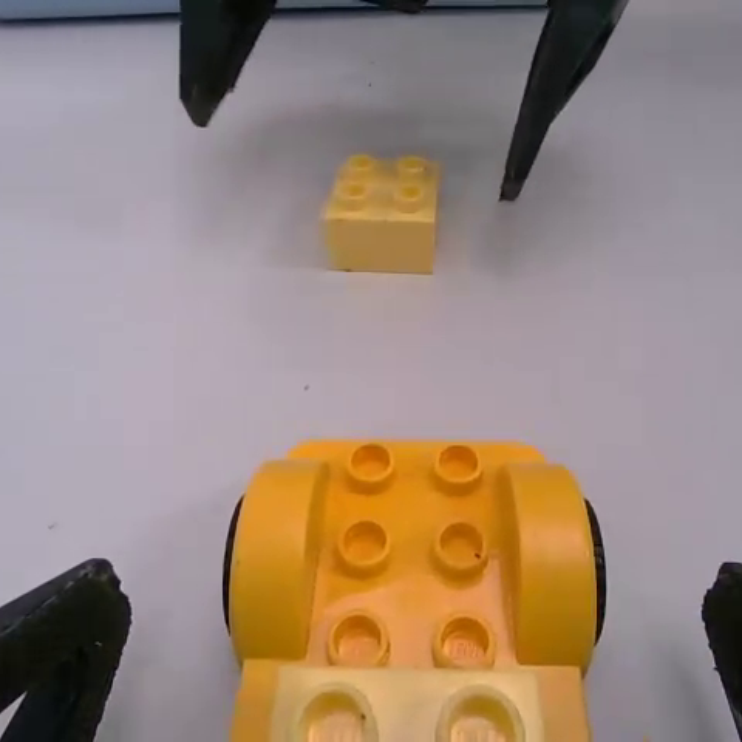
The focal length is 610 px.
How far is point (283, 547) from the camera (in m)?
0.092
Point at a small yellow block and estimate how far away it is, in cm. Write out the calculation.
Pixel: (381, 212)
Opposite edges: (323, 211), (435, 215)
Size in pixels = √((435 - 323)² + (215 - 211)²) = 112 px
Physical size ≈ 3.2 cm
Distance = focal length · physical size / size in pixels = 610 · 3.2 / 112 = 17.4 cm
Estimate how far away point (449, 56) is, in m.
0.304
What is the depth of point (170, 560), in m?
0.124
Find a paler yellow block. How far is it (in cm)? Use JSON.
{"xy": [288, 702], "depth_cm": 7.0}
